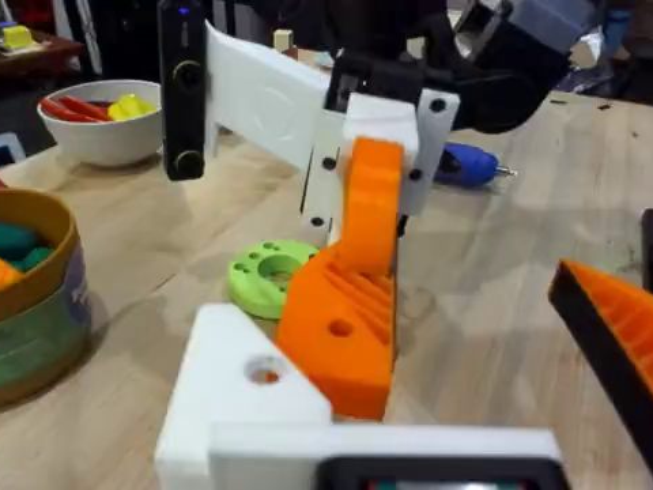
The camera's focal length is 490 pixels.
[request] what depth is pixel (434,214) at
Round it. Write numbers in words.
[reply] Fifty-four centimetres.
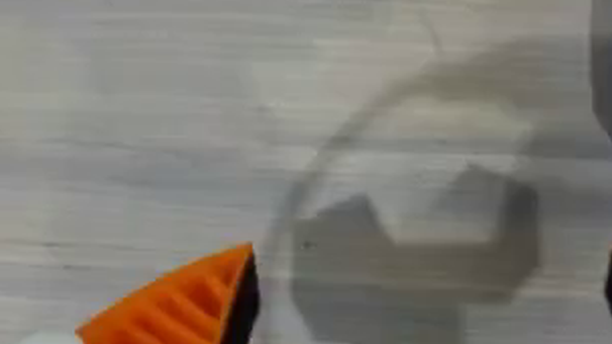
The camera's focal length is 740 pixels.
[request] what depth is pixel (604,156) at
Round it. Write numbers in words.
[reply] Twenty-eight centimetres.
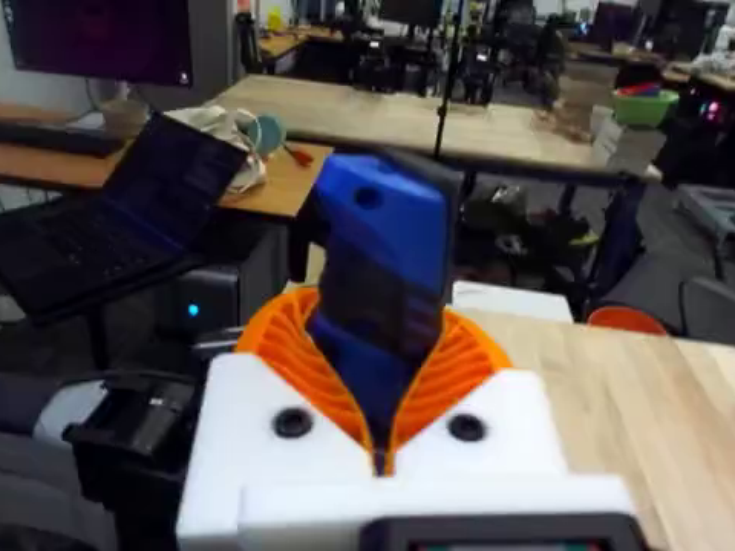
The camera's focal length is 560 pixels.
[request] what depth is pixel (723,28) at
Round it. Write numbers in words.
[reply] Four hundred twelve centimetres.
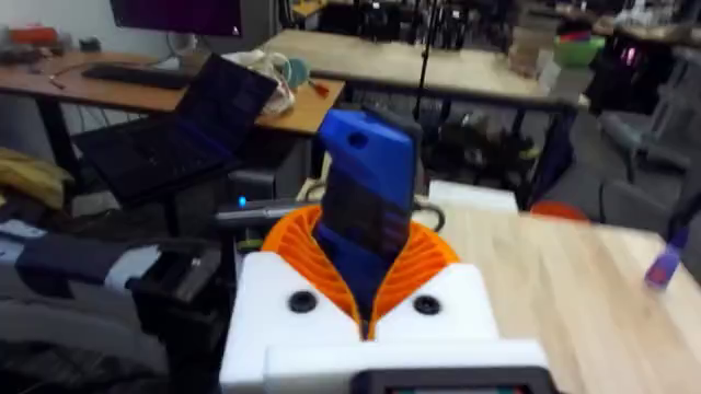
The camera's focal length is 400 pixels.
[request] what depth is pixel (88,325) at
Round it. Write numbers in words.
[reply] Thirty-eight centimetres.
